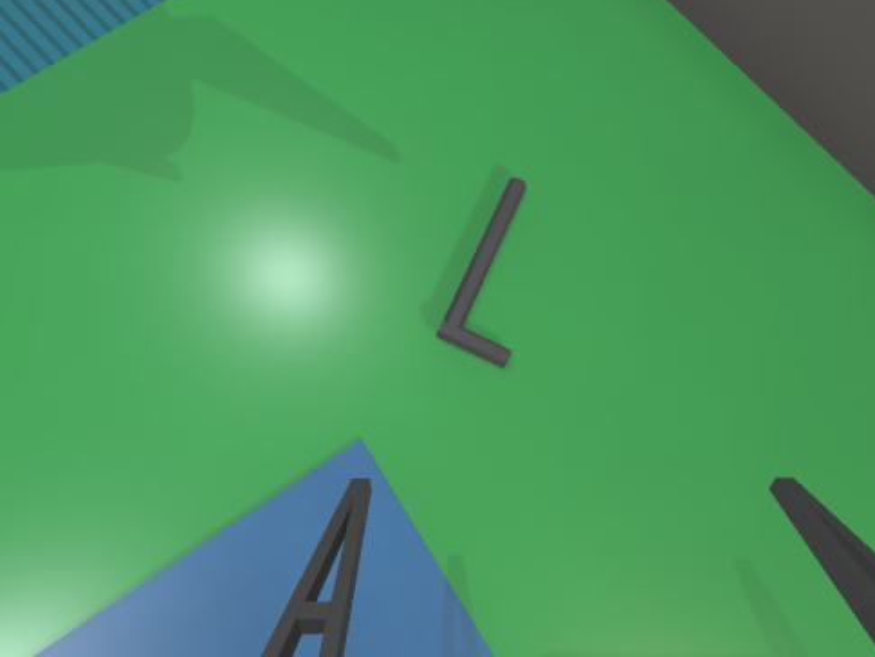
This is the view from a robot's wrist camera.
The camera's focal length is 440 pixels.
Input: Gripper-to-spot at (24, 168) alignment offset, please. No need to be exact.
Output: Left 19 cm and up 4 cm.
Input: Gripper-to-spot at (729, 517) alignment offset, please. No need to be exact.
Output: Right 9 cm and down 9 cm.
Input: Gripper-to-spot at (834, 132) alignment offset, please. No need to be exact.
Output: Right 17 cm and up 4 cm.
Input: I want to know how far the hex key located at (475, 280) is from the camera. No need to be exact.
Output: About 18 cm.
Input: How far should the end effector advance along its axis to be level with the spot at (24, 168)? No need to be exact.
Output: About 11 cm.
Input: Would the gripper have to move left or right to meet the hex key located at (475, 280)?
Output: Left.
